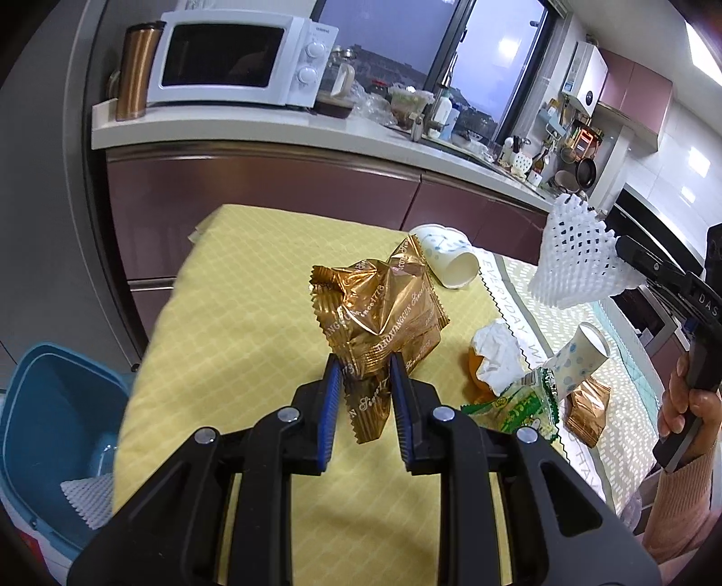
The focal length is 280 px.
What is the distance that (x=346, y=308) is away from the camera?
115mm

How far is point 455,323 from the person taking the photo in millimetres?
277

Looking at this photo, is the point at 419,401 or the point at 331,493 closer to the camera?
the point at 419,401

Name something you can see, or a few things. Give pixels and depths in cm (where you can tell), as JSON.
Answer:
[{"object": "yellow tablecloth", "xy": [253, 316], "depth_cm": 20.4}, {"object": "blue bin", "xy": [50, 419]}, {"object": "tipped paper cup", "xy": [445, 262], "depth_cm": 31.1}, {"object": "crumpled gold snack wrapper", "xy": [379, 311], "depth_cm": 12.0}, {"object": "green wrapper", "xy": [519, 406], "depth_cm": 16.7}, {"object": "microwave", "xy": [244, 59]}]

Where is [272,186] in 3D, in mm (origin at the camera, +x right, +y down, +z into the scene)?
(-188, -212, 512)

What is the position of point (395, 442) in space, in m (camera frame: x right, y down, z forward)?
(0.020, 0.100, 0.164)

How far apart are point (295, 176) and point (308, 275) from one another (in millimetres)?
351

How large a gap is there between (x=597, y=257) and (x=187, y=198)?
0.619 metres

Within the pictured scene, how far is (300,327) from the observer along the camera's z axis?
0.695 feet

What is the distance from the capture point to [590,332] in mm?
222

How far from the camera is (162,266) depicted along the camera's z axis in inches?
19.76

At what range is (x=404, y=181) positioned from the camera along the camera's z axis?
638 mm

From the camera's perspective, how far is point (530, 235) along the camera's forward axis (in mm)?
1109

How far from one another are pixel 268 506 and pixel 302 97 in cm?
76.0

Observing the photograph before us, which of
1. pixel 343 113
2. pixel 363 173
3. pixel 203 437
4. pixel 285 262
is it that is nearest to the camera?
pixel 203 437

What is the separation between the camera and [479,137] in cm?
128.3

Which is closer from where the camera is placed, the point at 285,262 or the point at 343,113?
the point at 285,262

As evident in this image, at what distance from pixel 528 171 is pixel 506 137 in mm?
281
